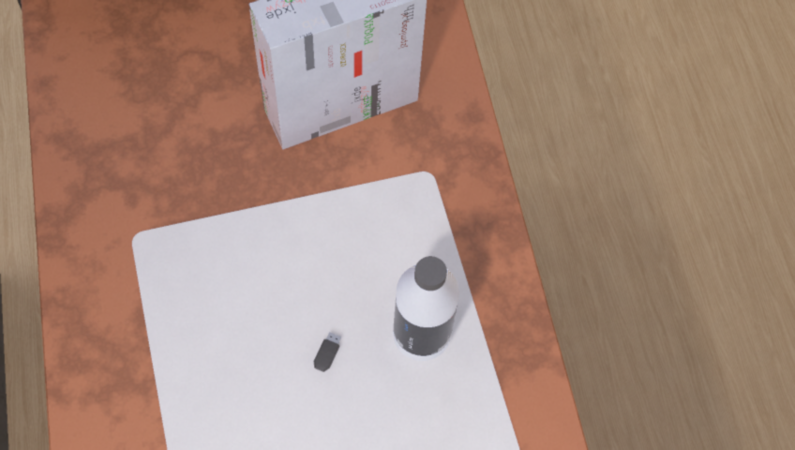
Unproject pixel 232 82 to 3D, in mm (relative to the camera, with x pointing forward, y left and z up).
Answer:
(1310, 195, 167)

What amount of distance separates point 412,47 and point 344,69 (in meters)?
0.08

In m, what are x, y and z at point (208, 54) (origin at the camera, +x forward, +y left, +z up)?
(1.326, 0.225, 0.203)

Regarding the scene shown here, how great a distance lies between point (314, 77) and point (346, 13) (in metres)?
0.09

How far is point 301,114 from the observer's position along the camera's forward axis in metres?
1.22

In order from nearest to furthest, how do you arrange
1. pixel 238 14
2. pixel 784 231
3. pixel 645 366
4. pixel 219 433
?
1. pixel 219 433
2. pixel 238 14
3. pixel 645 366
4. pixel 784 231

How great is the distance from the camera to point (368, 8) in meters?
1.12

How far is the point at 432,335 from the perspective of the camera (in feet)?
3.60

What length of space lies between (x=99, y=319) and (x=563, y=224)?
45.16 inches

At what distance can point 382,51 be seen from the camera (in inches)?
46.61

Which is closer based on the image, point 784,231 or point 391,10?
point 391,10

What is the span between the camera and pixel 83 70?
131.1cm

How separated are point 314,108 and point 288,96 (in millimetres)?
50

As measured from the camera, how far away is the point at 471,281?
1207 mm

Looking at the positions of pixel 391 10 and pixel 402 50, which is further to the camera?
pixel 402 50

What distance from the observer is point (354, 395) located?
3.754ft

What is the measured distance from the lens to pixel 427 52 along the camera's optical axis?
1.34m
